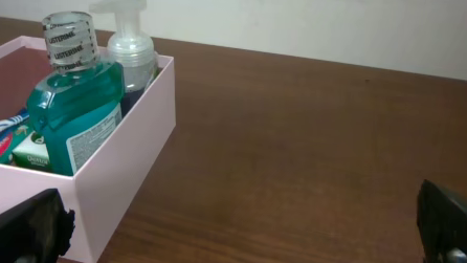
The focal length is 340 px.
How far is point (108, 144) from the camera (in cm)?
24.9
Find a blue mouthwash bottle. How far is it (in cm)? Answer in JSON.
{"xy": [73, 105], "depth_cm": 23.5}
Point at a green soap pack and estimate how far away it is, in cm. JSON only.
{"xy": [28, 153], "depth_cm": 32.6}
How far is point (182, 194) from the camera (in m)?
0.324
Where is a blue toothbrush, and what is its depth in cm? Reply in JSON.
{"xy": [1, 125], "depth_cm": 36.1}
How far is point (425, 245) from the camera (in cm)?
8.9
